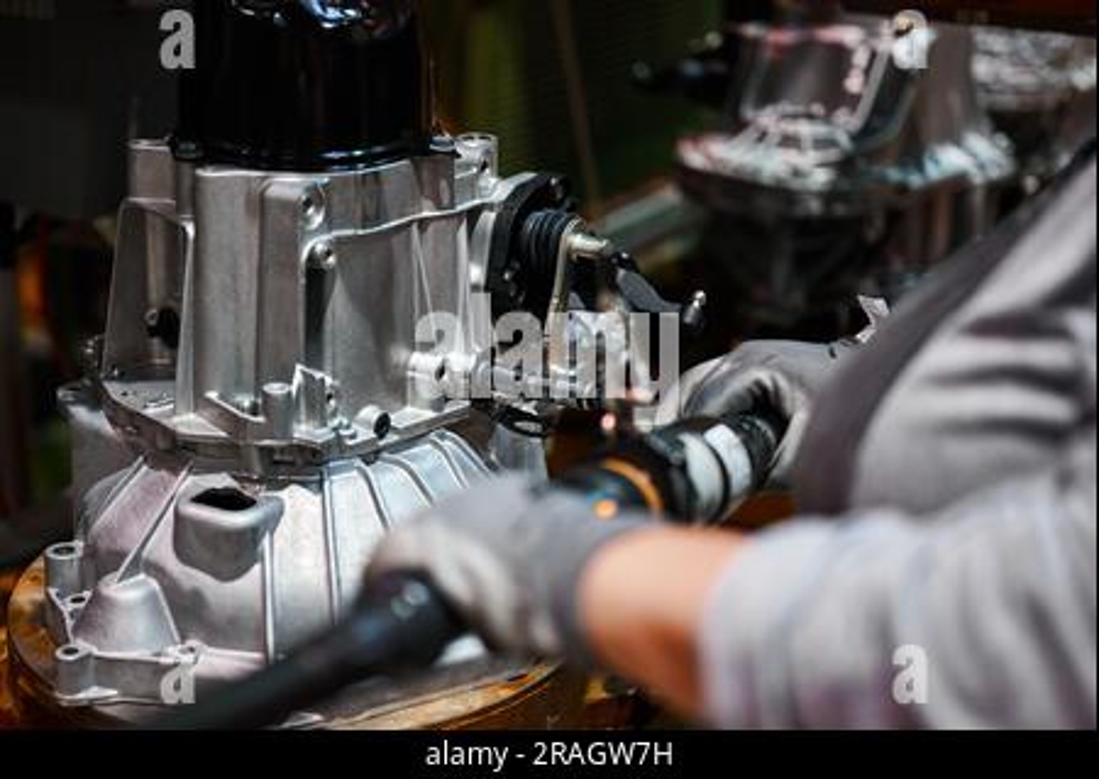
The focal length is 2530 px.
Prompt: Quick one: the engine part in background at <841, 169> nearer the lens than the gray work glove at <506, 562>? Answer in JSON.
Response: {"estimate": false}

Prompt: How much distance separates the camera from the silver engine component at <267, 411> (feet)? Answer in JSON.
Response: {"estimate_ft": 5.8}

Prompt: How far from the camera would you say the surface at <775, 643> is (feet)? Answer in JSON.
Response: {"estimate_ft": 4.2}

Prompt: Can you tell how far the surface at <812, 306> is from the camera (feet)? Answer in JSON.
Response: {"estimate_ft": 9.5}

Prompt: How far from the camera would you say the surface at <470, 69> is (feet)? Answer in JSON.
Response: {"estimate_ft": 9.5}

